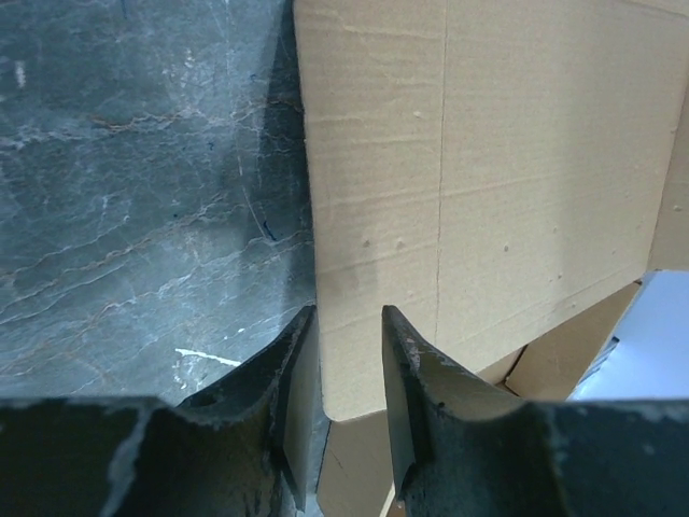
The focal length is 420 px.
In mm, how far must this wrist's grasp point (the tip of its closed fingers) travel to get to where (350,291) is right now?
19

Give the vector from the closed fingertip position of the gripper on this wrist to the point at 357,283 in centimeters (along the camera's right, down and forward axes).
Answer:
(0.5, -0.9, 1.9)

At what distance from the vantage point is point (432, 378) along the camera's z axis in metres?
0.083

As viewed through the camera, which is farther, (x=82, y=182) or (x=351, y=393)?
(x=351, y=393)

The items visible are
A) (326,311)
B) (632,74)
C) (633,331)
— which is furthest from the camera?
(633,331)

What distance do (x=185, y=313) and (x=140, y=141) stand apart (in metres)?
0.070

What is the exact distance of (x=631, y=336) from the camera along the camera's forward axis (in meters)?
0.785

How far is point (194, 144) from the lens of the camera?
0.129 m

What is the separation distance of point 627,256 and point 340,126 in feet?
0.893

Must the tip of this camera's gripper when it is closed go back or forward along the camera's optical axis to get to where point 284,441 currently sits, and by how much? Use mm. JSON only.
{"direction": "back", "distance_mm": 74}

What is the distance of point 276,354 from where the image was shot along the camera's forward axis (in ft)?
0.322

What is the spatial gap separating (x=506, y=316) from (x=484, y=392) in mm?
174

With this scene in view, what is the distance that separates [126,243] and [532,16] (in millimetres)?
188

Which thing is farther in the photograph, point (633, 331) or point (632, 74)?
point (633, 331)

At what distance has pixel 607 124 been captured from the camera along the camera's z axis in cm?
24.4

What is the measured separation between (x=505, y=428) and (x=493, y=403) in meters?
0.032

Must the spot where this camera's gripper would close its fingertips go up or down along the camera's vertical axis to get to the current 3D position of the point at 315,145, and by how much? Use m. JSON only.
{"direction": "up", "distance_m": 0.057}

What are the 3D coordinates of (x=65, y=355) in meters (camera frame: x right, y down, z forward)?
(-0.098, 0.033, 0.142)

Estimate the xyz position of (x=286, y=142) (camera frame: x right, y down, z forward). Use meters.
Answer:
(-0.023, -0.041, 0.148)

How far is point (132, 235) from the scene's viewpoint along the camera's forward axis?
0.133 meters

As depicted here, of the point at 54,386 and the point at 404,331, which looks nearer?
the point at 404,331

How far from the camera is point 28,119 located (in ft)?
0.335

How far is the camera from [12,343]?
0.423ft

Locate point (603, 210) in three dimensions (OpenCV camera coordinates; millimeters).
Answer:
(164, -31, 270)

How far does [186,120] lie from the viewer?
124 millimetres

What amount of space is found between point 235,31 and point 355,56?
0.135 ft

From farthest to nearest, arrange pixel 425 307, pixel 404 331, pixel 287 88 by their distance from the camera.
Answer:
pixel 425 307 > pixel 287 88 > pixel 404 331
